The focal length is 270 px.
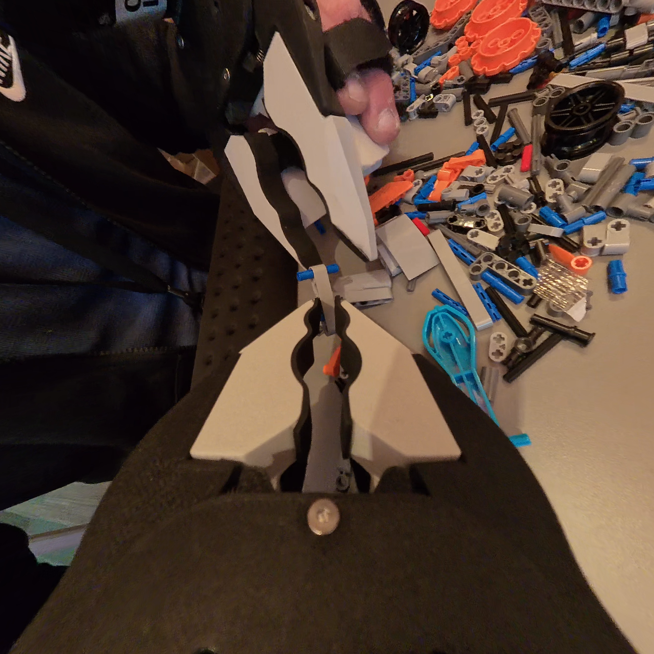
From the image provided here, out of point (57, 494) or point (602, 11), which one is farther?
point (57, 494)

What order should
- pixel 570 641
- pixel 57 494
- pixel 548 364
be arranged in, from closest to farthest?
pixel 570 641 → pixel 548 364 → pixel 57 494

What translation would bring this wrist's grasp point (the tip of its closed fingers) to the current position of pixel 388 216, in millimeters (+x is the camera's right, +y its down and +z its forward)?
(44, -65, 46)

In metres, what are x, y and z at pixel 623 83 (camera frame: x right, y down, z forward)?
(0.158, -0.130, 0.146)

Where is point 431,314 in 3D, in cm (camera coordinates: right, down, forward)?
(6.0, -0.7, 15.7)

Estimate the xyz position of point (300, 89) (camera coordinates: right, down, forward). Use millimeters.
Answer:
(-11, -102, 118)

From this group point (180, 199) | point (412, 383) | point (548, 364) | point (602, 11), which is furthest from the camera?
point (180, 199)

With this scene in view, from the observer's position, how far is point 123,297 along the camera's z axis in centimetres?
23.8

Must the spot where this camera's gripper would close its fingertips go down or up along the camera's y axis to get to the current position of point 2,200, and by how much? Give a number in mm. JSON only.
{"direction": "up", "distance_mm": 69}

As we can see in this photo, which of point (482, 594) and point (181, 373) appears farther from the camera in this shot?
point (181, 373)

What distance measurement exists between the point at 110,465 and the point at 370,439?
1.009 ft

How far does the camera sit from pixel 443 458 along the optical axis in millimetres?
63

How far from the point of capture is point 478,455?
0.064 meters

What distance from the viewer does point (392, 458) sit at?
65mm

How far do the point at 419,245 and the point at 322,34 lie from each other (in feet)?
0.360

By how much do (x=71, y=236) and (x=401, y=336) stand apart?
257 millimetres

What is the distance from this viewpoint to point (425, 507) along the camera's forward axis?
0.167 ft

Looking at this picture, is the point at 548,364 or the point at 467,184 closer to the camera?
the point at 548,364

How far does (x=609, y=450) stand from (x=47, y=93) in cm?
41.7

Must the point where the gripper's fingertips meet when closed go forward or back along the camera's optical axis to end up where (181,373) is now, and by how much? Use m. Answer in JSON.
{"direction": "forward", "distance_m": 0.094}

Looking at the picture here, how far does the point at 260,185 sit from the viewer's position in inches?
6.29

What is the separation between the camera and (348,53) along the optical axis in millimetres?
117

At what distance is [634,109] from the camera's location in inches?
5.52

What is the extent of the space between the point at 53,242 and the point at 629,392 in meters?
0.352

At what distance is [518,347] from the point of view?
0.133 m

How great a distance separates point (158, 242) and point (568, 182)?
1.028ft

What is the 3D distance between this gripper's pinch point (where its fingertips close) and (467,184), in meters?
0.119
